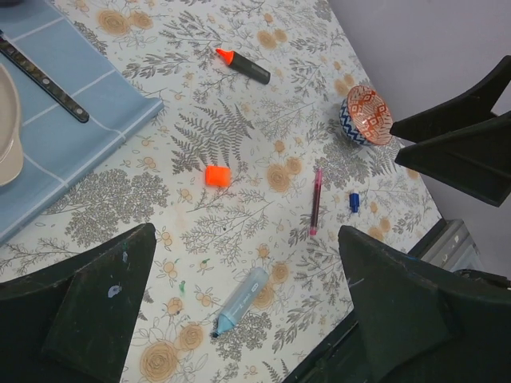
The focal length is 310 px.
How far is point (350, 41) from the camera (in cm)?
74.2
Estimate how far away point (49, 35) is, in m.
0.37
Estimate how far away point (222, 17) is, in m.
0.52
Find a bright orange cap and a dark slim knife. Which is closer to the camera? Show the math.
Bright orange cap: at (217, 175), depth ≈ 41.6 cm
Dark slim knife: at (27, 67), depth ≈ 33.9 cm
Depths: 33.9 < 41.6
Closer to the camera: dark slim knife
